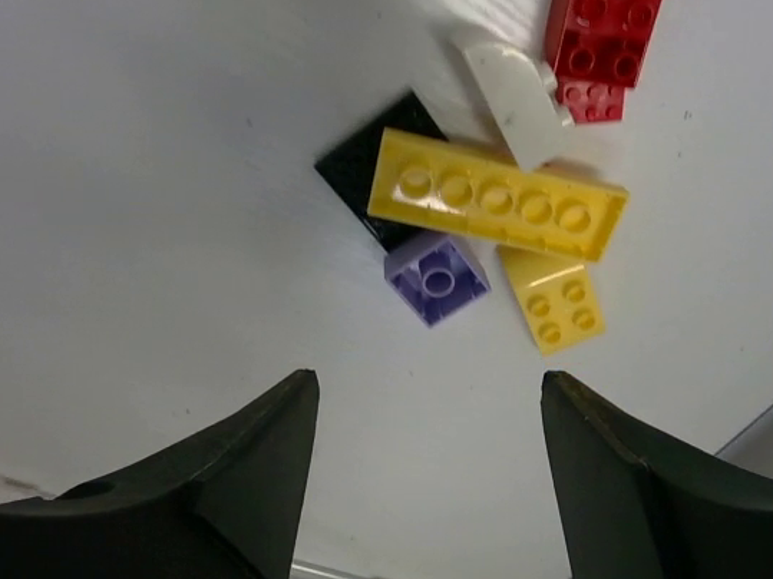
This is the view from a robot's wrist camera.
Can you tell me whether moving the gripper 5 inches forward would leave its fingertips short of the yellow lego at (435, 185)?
No
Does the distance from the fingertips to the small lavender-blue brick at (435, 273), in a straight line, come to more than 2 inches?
Yes
